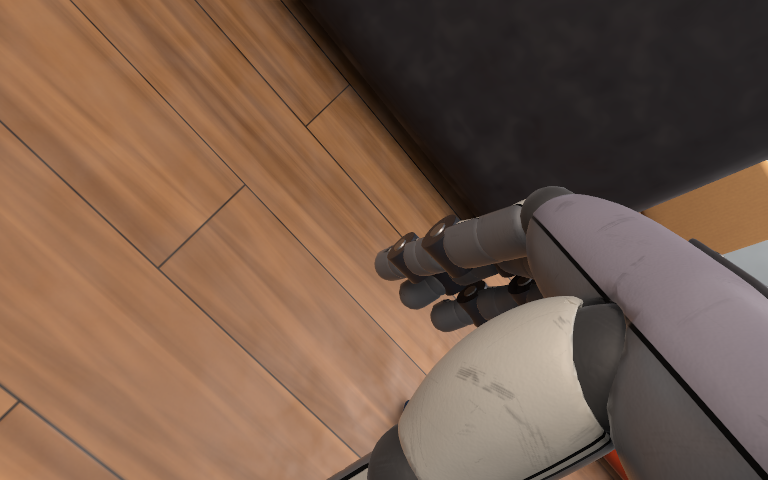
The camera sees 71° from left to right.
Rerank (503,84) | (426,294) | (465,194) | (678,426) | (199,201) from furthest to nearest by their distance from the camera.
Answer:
(465,194)
(503,84)
(199,201)
(426,294)
(678,426)

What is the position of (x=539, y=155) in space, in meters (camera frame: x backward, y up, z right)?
(-0.642, 0.101, 0.185)

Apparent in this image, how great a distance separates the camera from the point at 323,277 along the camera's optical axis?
54.8cm

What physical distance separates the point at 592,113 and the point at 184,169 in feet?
1.406

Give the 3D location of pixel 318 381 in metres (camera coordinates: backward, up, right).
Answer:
(-0.495, -0.130, -0.060)

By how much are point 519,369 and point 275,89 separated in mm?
579

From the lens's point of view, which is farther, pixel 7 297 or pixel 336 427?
pixel 336 427

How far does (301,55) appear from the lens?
66.3 cm

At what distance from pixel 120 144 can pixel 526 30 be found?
0.411 meters

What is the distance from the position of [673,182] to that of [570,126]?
0.137 metres

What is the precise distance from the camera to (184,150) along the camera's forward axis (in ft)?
1.601

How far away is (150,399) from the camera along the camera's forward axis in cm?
38.6

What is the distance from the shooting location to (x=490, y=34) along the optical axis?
1.899 ft

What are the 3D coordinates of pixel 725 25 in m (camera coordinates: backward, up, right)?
(-0.501, 0.200, 0.318)

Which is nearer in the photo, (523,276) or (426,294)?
(523,276)

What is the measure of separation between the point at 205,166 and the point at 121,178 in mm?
81

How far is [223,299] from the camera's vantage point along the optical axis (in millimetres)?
458

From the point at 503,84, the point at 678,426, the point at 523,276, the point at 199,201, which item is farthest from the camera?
the point at 503,84

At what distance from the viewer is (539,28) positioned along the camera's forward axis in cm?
55.8

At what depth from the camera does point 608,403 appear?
71mm

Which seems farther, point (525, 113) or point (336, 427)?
point (525, 113)

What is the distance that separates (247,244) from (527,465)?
0.446 metres

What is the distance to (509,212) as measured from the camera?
4.98 inches
